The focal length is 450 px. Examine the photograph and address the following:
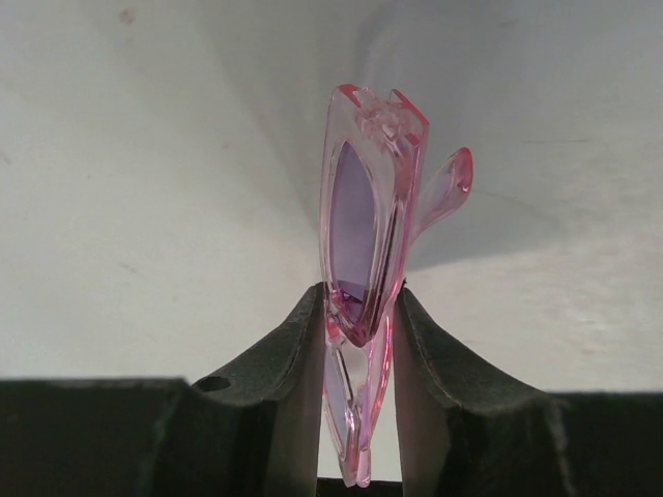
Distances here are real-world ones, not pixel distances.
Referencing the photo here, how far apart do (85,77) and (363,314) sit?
126 mm

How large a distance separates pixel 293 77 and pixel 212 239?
0.261 feet

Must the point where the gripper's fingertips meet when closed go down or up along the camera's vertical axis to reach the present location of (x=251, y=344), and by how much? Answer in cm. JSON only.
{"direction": "down", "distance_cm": 2.9}

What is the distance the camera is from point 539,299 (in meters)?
0.144

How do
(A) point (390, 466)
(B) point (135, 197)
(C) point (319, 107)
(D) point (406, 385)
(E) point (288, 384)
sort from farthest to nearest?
1. (A) point (390, 466)
2. (B) point (135, 197)
3. (C) point (319, 107)
4. (D) point (406, 385)
5. (E) point (288, 384)

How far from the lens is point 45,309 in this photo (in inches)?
10.65

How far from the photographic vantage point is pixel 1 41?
16.5 cm

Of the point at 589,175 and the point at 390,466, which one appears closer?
the point at 589,175

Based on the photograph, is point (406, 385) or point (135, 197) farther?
point (135, 197)

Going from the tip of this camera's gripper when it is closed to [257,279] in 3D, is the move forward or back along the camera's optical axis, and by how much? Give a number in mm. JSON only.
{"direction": "forward", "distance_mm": 39}

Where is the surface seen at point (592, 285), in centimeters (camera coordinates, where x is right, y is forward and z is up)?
(8.2, 13.4, -1.2)

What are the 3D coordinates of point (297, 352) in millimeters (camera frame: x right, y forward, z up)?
(-7, 92, -21)

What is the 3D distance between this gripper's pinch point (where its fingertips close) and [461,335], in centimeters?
4.6

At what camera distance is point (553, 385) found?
163 mm

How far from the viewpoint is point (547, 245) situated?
13.2cm

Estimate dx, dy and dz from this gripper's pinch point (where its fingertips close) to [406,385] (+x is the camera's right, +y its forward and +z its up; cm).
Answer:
(0.8, -4.5, -1.5)

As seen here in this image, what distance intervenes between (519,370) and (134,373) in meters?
0.224

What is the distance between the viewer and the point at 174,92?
5.92 inches

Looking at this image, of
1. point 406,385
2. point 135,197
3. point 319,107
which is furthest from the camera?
point 135,197

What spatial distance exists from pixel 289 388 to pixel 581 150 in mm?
96

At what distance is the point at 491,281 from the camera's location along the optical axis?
14.7 cm

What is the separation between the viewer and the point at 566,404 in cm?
3.1

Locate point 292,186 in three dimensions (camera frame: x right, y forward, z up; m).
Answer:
(-0.013, 0.155, 0.021)

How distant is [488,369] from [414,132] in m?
0.068

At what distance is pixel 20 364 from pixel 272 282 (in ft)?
0.840

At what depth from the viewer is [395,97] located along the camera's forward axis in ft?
0.403

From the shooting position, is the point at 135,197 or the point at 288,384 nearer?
the point at 288,384
